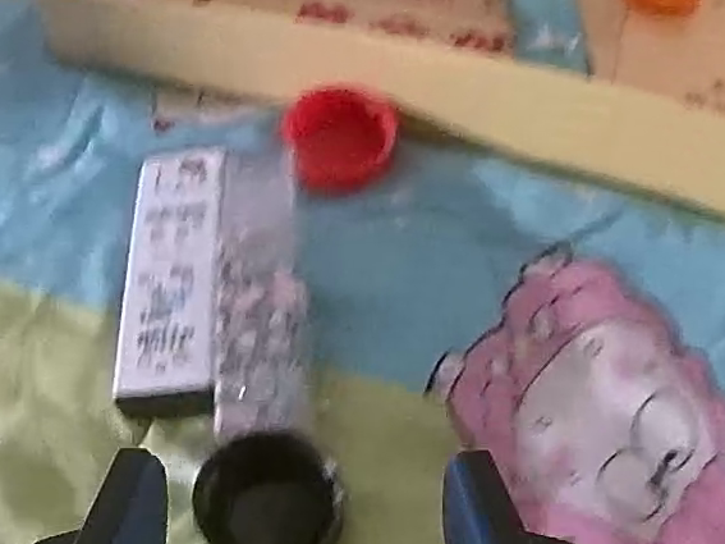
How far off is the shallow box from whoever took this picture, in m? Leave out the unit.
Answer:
0.206
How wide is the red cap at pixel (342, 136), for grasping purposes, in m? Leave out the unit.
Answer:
0.031
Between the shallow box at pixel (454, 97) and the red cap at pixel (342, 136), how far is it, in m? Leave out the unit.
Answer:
0.033
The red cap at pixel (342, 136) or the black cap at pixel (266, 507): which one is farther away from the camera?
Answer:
red cap
